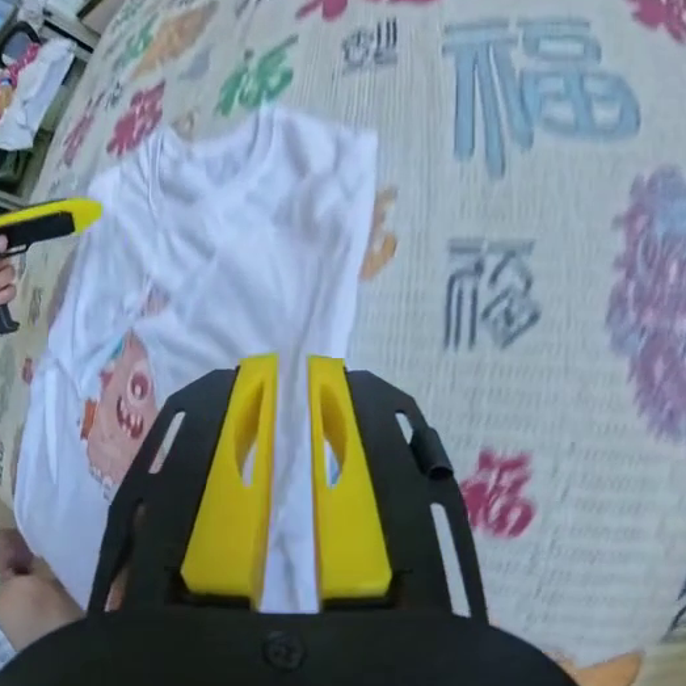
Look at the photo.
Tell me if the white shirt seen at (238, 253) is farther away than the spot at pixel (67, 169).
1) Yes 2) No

2

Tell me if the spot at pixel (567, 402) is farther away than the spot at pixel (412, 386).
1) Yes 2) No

2

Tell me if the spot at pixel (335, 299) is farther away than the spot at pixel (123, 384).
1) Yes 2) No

2

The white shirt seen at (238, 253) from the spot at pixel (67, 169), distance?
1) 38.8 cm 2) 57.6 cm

2

